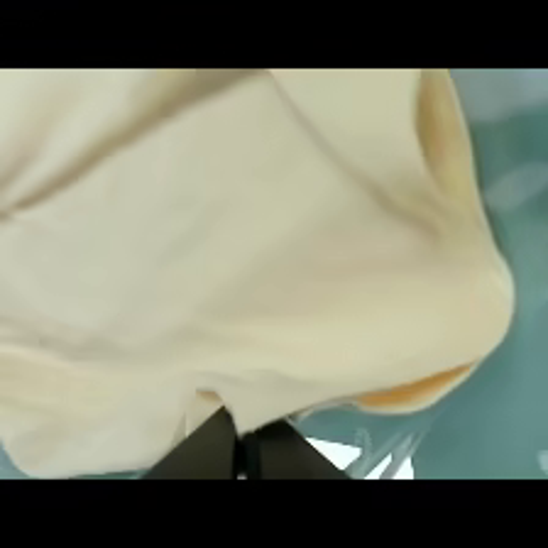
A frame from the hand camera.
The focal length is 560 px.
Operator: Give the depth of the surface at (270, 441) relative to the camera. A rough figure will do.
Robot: about 6 inches
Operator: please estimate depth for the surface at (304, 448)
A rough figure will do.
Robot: about 6 inches
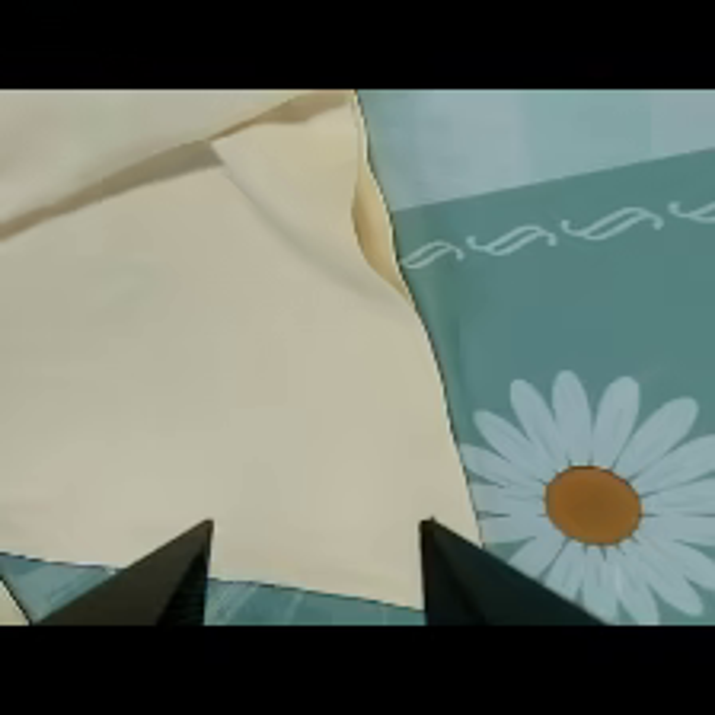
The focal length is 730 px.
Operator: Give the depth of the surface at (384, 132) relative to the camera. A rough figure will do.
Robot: about 11 inches
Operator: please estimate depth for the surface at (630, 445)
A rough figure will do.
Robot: about 11 inches
